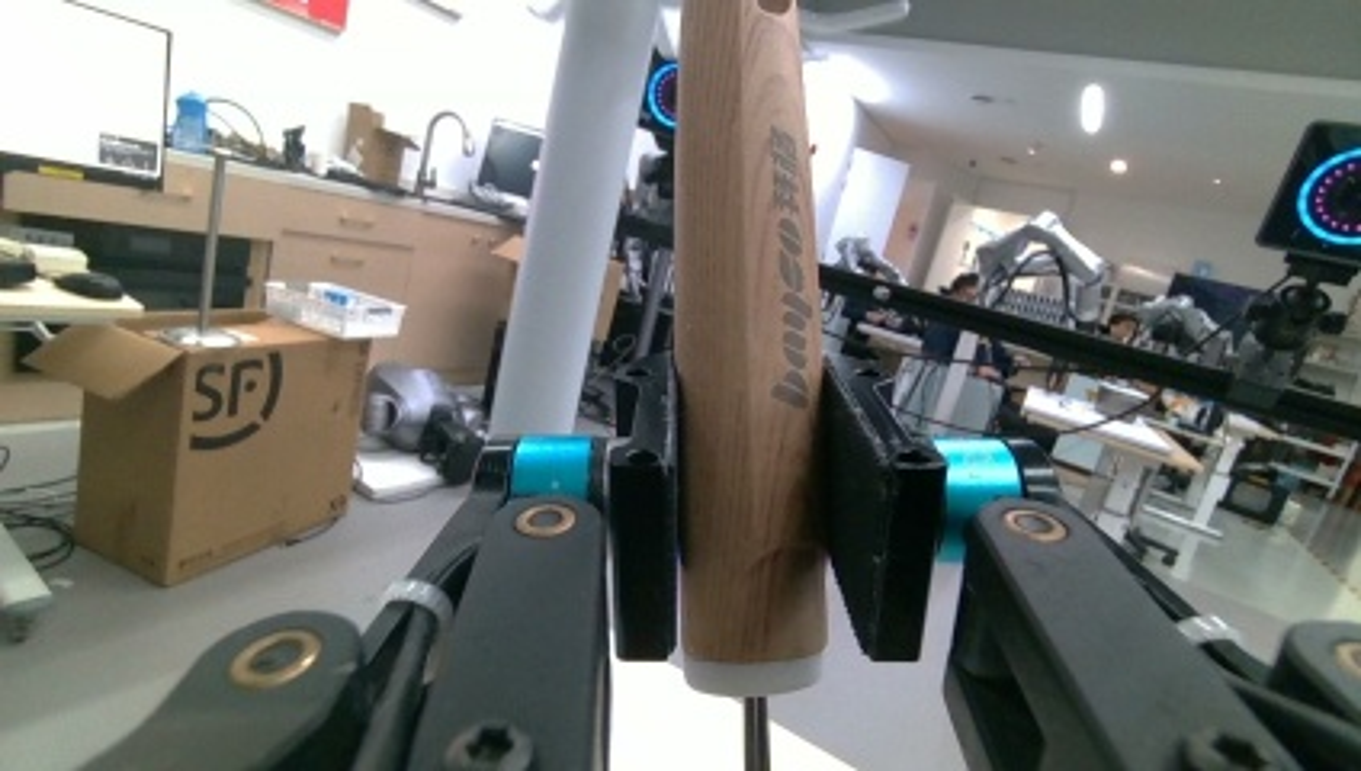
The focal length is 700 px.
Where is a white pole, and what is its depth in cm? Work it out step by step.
Pixel: (572, 210)
Edge pixels: (531, 211), (613, 226)
Span in pixels = sqrt((613 - 531)**2 + (226 - 211)**2) = 83 px
True span ~ 1.9 cm
Depth = focal length * true span / span in pixels = 700 * 1.9 / 83 = 16.0 cm
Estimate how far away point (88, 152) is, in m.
1.339
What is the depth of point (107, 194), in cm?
194.5
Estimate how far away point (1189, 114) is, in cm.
462.7
